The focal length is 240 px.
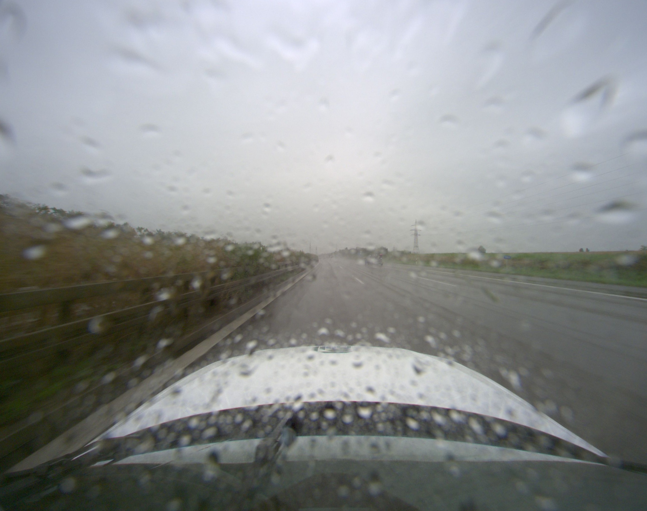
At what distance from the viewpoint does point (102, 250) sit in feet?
13.0

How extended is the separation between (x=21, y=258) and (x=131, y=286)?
145 cm

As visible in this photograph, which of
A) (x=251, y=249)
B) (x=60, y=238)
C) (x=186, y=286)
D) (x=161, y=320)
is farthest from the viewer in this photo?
(x=251, y=249)

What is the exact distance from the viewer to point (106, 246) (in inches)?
166

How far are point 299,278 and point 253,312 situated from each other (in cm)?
1072

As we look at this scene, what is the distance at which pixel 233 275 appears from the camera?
26.5 feet

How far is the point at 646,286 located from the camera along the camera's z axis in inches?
417

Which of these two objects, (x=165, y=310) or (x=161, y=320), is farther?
(x=161, y=320)

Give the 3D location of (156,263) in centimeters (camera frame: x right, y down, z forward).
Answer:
(-396, 23, 557)

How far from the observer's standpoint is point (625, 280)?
11982mm

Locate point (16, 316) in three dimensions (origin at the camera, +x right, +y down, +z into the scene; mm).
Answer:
(-4086, 807, 3179)

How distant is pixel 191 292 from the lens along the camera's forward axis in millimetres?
5567

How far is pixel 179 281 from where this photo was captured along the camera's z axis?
17.6 ft

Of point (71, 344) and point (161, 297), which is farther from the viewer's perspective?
point (161, 297)

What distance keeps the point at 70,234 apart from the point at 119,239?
3.05 feet

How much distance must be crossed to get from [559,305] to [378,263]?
2967 centimetres

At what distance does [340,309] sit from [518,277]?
19392 millimetres

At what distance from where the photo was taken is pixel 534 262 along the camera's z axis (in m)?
20.7

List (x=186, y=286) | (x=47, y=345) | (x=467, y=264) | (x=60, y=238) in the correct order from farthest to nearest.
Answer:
(x=467, y=264)
(x=186, y=286)
(x=60, y=238)
(x=47, y=345)

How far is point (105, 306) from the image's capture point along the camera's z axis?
155 inches

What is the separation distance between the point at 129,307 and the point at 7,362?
198cm

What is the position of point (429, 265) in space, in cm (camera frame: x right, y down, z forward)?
(1430, 156, 3398)

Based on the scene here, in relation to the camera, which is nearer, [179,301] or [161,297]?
[161,297]
